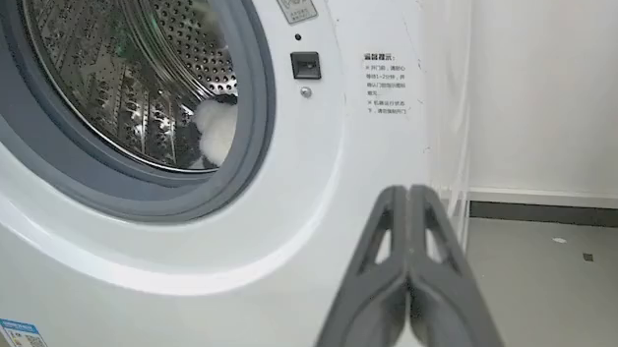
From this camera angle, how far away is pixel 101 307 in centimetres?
62.6

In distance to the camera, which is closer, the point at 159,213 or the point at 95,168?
the point at 159,213

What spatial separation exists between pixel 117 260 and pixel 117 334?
0.114m

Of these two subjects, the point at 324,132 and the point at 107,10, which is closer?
the point at 324,132

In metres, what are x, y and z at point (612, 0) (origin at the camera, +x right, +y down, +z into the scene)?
(0.472, -0.274, 0.686)

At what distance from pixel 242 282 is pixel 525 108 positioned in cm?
59.9

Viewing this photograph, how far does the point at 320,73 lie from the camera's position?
1.272 ft

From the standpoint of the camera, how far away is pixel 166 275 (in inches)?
22.67

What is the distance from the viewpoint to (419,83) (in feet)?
1.121

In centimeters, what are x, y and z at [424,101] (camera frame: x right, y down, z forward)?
(8.4, -5.3, 34.7)

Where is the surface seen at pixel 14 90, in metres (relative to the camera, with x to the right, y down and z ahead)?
(-0.307, -0.088, 0.570)

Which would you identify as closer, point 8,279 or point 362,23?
point 362,23

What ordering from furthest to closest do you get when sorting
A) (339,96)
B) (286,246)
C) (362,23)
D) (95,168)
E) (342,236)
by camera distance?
1. (95,168)
2. (286,246)
3. (342,236)
4. (339,96)
5. (362,23)

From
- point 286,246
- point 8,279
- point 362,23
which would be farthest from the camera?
point 8,279

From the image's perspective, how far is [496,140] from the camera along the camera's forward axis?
0.881 metres

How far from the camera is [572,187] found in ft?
2.834

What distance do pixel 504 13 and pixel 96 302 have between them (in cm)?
72.2

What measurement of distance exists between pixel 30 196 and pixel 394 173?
0.431 metres

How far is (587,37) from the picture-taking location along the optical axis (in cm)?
72.7

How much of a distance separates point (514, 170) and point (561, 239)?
0.164 meters

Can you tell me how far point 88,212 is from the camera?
57.7 cm

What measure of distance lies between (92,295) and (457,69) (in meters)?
0.504

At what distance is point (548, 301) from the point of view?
2.458ft
